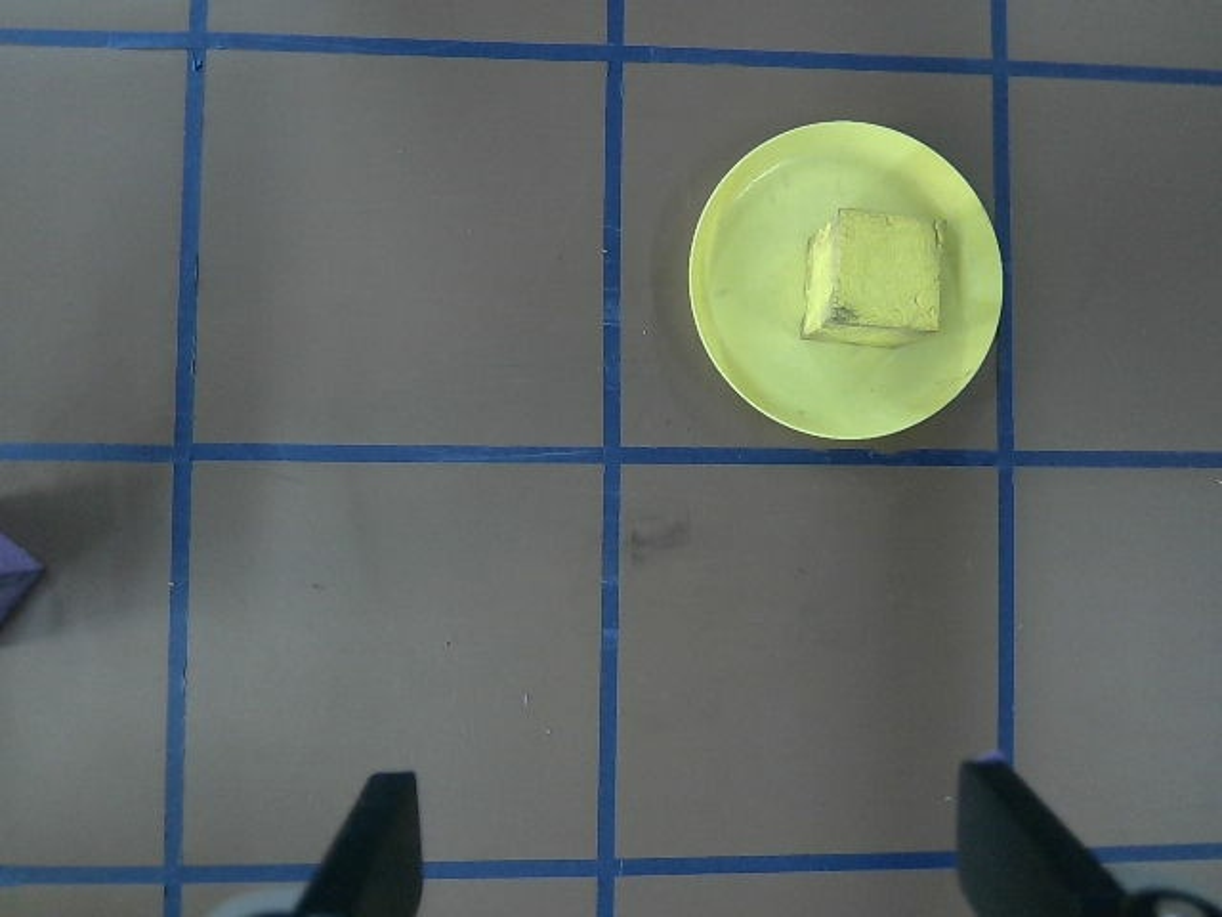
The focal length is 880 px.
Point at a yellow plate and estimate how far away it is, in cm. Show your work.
Location: (829, 390)
Edges: (845, 123), (845, 438)
Size in pixels = 438 - 123 = 315 px
Physical size: about 18.3 cm
Distance from the camera = focal length * physical size / size in pixels = 880 * 18.3 / 315 = 51.1 cm
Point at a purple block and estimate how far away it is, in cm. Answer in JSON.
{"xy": [20, 568], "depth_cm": 47.5}
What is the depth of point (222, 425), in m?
0.50
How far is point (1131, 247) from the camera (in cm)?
53.9
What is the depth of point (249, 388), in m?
0.50
